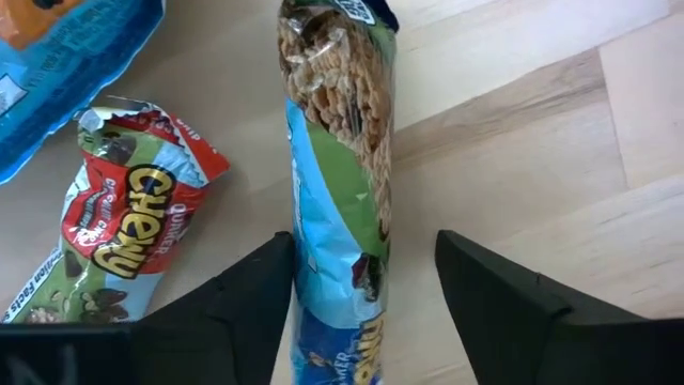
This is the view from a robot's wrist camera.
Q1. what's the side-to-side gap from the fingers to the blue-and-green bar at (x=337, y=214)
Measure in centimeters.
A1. Left: 1.1 centimeters.

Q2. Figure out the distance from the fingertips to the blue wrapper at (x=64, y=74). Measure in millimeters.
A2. 91 millimeters.

